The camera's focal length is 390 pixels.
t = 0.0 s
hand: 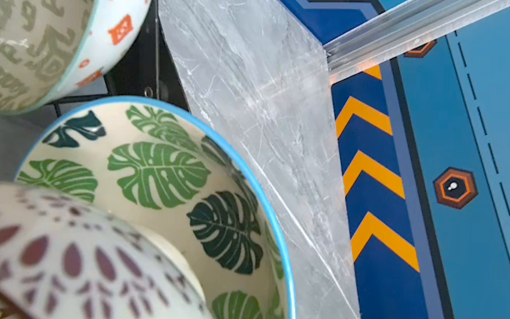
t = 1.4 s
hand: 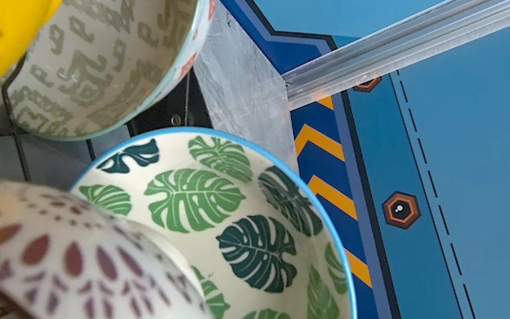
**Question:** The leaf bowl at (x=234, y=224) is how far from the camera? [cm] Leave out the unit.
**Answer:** 18.3

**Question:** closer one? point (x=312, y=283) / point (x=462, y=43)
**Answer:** point (x=312, y=283)

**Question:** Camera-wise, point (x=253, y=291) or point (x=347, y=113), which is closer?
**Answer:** point (x=253, y=291)

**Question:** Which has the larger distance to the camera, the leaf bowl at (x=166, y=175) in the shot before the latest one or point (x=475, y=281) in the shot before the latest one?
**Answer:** point (x=475, y=281) in the shot before the latest one

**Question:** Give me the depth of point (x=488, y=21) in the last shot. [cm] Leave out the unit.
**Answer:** 53.3

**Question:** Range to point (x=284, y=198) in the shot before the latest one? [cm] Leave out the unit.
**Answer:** 36.6

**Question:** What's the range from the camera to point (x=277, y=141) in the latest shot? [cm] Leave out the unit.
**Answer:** 48.7

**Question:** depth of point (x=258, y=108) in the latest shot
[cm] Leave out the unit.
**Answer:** 45.7

